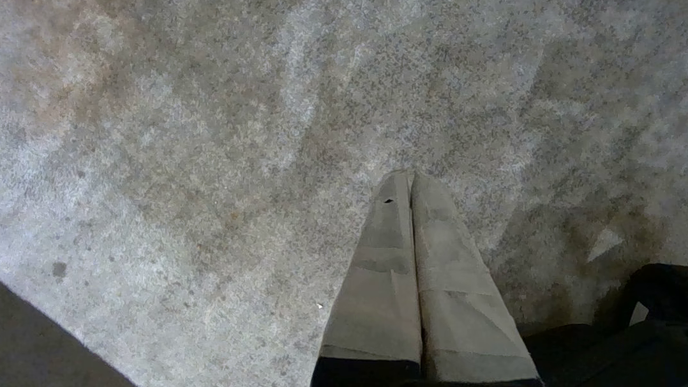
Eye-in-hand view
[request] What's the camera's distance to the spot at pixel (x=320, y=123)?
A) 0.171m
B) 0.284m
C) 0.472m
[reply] C
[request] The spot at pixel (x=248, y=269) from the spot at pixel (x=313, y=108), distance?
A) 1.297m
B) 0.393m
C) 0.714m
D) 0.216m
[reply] D
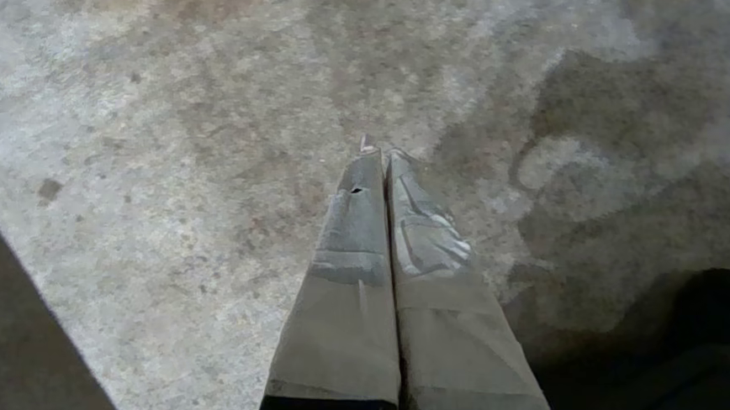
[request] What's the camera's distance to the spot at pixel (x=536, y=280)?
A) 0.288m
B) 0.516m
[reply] B
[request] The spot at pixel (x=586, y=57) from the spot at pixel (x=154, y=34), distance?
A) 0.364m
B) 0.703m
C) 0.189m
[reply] A
